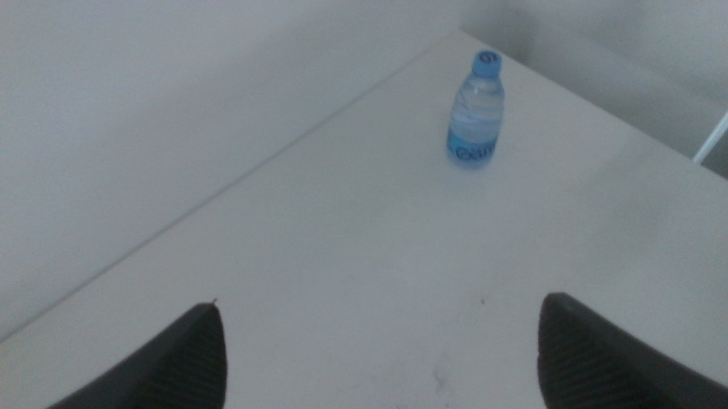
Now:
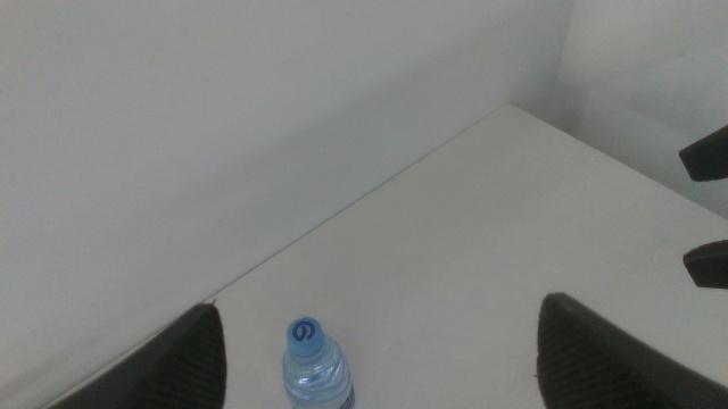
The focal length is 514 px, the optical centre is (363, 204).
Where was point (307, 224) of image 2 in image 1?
[254, 159]
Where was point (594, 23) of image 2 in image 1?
out of view
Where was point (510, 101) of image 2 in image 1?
[460, 28]
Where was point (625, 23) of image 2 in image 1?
out of view
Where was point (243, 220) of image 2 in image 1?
[184, 157]
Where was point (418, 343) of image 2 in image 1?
[370, 274]
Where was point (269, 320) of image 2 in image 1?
[218, 259]
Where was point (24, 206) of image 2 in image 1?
out of view
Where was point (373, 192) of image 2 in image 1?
[322, 125]
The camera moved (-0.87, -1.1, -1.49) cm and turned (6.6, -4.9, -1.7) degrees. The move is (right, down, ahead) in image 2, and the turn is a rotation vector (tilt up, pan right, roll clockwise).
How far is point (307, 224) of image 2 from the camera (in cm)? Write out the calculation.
Match in image 1: (254, 159)
Lens distortion: small
Corrected for the turn = (254, 159) rotated by (-6.6, 4.9, 1.7) degrees = (300, 216)
Disparity in y = 216 - 224 = -8 px, too small to triangulate
Depth ≈ 73.5 cm
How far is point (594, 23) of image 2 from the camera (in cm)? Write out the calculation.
Match in image 1: out of view, so can't triangulate
Depth ≈ 84.1 cm
